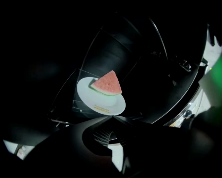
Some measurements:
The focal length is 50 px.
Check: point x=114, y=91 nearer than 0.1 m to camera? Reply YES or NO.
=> NO
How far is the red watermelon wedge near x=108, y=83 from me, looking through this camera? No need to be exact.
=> Depth: 0.14 m.
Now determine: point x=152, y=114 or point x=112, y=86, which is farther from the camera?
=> Probably point x=152, y=114.
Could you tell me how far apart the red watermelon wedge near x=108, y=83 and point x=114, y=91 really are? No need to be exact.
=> Straight line: 0.03 m.
